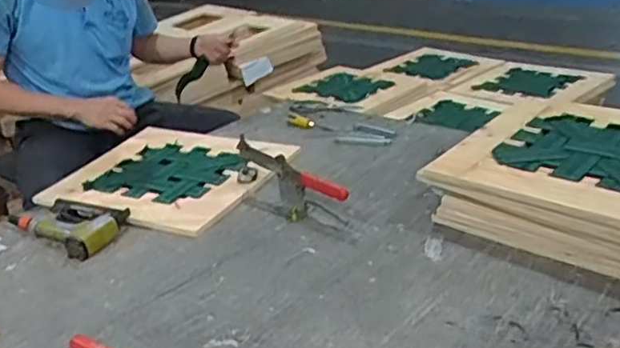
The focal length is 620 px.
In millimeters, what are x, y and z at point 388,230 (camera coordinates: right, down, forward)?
(136, 98, 1077)

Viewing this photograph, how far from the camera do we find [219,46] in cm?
161.6

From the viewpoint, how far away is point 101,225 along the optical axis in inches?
43.22

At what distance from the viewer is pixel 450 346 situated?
2.624ft

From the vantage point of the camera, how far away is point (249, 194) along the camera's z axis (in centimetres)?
126.0

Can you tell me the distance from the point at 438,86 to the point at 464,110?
0.222 meters

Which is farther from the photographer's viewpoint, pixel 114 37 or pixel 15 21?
pixel 114 37

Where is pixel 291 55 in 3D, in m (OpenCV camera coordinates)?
(-0.081, -0.509, 2.688)

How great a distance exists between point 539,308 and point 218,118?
980mm

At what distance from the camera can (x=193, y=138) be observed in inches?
58.81

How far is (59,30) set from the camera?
60.52 inches

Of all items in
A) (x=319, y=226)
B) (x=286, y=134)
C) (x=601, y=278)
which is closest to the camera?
(x=601, y=278)

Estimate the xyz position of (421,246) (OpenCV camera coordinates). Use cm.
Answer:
(18.2, 11.8, 101.7)

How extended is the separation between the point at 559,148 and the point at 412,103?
105.5 cm

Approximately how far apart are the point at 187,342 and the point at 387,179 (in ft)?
1.884

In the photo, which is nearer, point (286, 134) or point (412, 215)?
point (412, 215)

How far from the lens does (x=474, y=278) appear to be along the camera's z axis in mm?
923

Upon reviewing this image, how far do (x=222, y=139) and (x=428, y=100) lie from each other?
88.3 centimetres

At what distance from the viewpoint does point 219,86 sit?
8.782 ft

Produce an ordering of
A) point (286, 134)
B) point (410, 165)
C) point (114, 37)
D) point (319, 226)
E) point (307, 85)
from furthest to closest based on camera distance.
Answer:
1. point (307, 85)
2. point (114, 37)
3. point (286, 134)
4. point (410, 165)
5. point (319, 226)

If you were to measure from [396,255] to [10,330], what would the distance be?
0.597m

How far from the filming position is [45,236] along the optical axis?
1.154 metres

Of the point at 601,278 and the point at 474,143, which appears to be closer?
the point at 601,278
